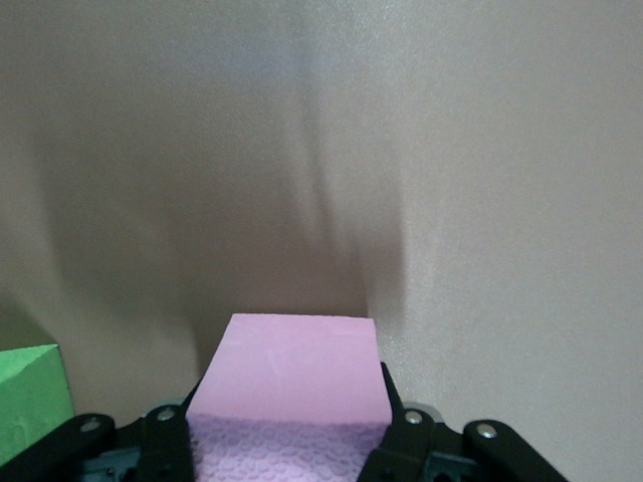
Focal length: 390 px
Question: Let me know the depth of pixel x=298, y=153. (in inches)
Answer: 6.2 in

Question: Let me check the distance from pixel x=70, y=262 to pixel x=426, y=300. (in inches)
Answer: 6.0 in

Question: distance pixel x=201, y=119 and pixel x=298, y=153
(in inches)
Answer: 1.6 in

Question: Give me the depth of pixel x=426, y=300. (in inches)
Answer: 6.7 in

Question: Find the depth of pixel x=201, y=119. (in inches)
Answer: 6.0 in

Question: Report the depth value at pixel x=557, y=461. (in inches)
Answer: 7.3 in

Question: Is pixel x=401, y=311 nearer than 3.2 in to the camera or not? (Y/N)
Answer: N

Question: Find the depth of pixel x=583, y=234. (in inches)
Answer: 6.5 in

